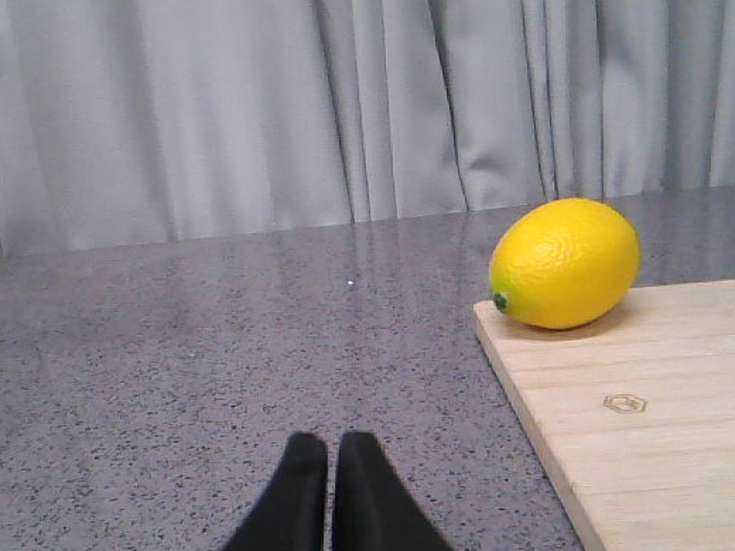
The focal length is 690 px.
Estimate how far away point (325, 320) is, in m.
0.485
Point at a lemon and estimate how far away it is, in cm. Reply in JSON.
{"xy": [566, 263], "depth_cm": 35.0}
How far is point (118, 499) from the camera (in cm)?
30.4
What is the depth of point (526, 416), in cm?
31.0
